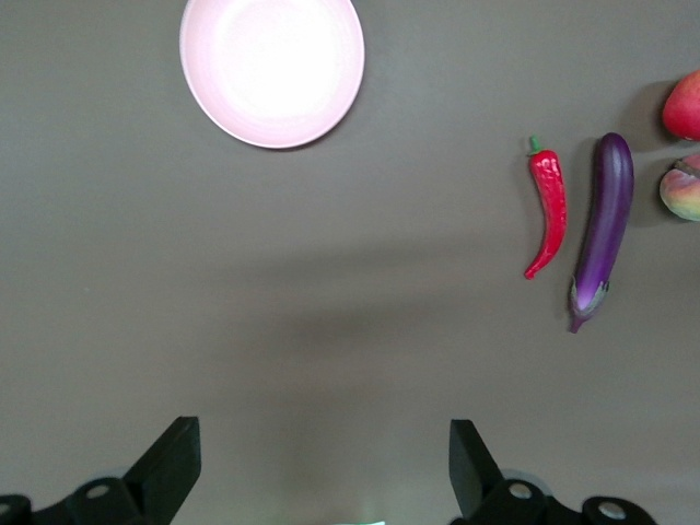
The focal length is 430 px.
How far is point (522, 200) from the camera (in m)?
0.524
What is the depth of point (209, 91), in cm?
47.3
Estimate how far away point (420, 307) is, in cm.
55.2
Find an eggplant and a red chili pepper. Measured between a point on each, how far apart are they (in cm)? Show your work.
Eggplant: at (614, 172), depth ~ 48.1 cm
Red chili pepper: at (545, 168), depth ~ 49.4 cm
Gap in the image plane ~ 7.4 cm
Depth gap = 49.4 - 48.1 = 1.3 cm
Distance = sqrt(gap in the image plane**2 + depth gap**2) = sqrt(7.4**2 + 1.3**2) = 7.5 cm
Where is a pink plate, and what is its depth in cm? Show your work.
Position in the image: (273, 68)
Edges: (185, 74), (361, 74)
Apparent size = 361 - 185 = 176 px
Real size ~ 19.2 cm
Distance from the camera = focal length * real size / apparent size = 430 * 19.2 / 176 = 46.9 cm
